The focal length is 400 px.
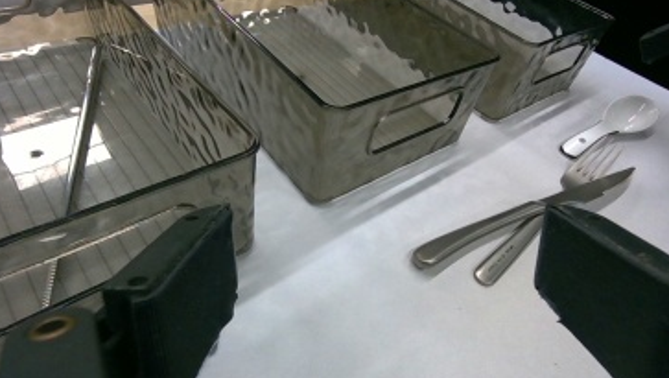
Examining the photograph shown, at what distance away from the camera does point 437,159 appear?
30.8 cm

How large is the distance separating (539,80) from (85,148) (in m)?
0.36

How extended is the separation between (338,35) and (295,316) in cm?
30.0

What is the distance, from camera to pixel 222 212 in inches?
3.66

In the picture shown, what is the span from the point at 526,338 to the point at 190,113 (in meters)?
0.22

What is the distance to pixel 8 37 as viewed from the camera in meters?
0.31

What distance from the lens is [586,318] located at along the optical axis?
0.08m

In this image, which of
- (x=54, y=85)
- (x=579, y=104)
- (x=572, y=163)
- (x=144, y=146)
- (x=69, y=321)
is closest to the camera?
(x=69, y=321)

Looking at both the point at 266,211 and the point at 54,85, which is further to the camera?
the point at 54,85

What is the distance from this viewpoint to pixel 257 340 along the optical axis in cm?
19.2

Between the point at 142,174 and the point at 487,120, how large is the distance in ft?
0.93

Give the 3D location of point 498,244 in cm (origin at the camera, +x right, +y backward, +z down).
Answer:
(10.8, -25.6, 3.6)

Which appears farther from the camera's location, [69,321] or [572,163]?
[572,163]

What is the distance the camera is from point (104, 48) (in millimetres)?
333

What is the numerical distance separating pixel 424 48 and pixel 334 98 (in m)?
0.08

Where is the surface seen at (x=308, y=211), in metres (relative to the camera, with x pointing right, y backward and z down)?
(-0.016, -0.253, 0.014)

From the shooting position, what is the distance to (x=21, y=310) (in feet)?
0.60

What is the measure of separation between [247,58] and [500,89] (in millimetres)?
213

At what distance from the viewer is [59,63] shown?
0.32 meters

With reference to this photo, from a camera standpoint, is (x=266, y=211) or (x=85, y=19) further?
(x=85, y=19)

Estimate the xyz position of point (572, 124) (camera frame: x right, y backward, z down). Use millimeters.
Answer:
(232, -377, -63)

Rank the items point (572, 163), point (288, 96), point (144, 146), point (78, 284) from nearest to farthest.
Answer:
point (78, 284)
point (288, 96)
point (144, 146)
point (572, 163)

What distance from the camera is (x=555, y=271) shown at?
3.42 inches
